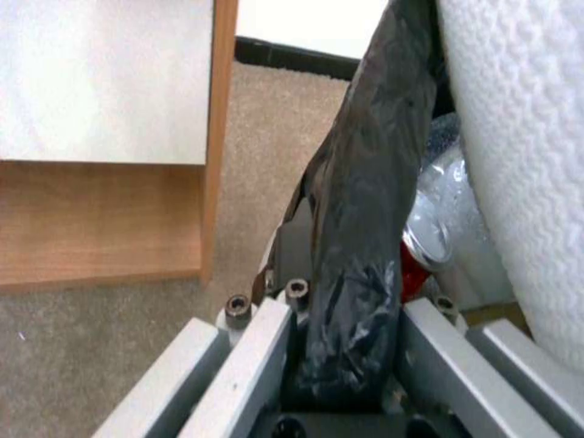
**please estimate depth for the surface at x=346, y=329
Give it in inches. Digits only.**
3.0

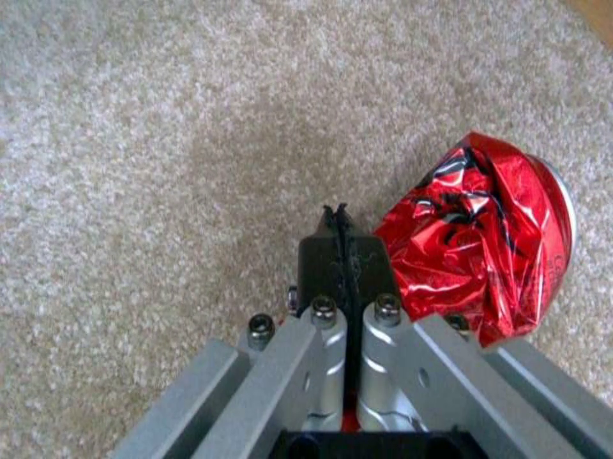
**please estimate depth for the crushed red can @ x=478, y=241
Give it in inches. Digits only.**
4.7

